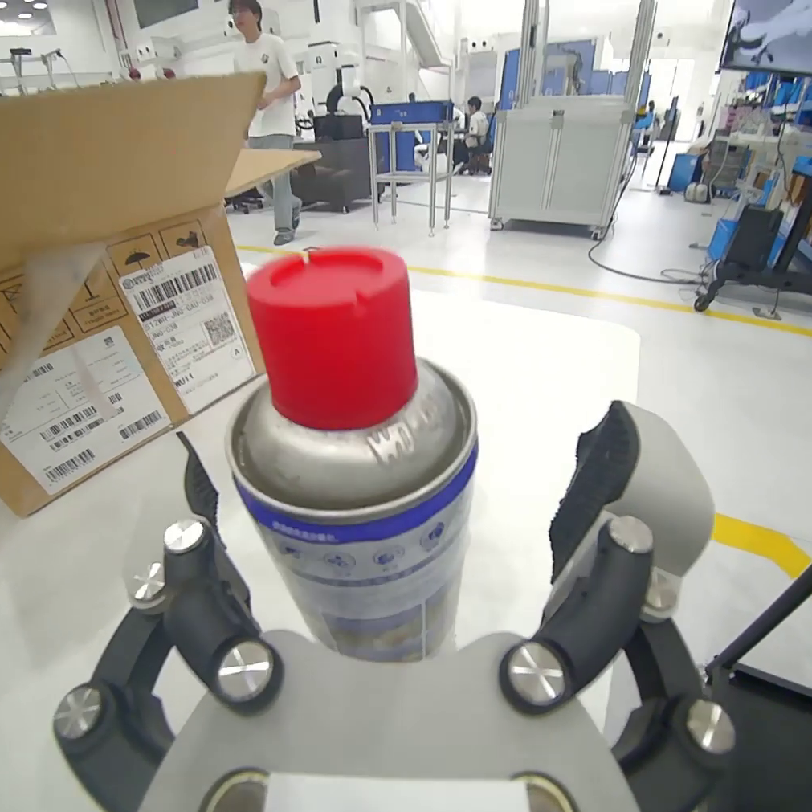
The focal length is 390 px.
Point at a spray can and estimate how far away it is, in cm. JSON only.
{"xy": [353, 442], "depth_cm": 8.0}
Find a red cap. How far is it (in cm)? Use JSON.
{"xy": [332, 319], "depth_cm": 6.5}
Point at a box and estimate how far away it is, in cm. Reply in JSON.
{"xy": [75, 272], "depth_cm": 23.5}
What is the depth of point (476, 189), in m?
4.326
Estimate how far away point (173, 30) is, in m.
4.955
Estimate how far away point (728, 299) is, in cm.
194.7
